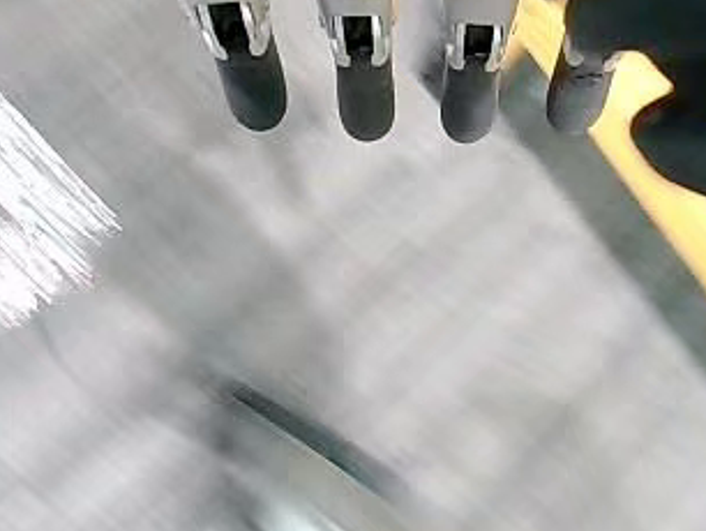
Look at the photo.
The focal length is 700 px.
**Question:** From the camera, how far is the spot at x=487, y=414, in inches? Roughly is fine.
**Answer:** approx. 24in

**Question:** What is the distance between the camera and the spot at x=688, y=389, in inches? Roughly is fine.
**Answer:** approx. 26in

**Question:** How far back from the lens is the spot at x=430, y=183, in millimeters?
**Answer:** approx. 626mm

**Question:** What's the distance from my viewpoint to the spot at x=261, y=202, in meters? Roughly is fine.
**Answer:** approx. 0.60m

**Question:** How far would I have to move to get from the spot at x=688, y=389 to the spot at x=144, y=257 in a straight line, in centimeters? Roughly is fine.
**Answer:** approx. 51cm

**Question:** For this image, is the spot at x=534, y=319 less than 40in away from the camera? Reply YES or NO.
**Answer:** YES

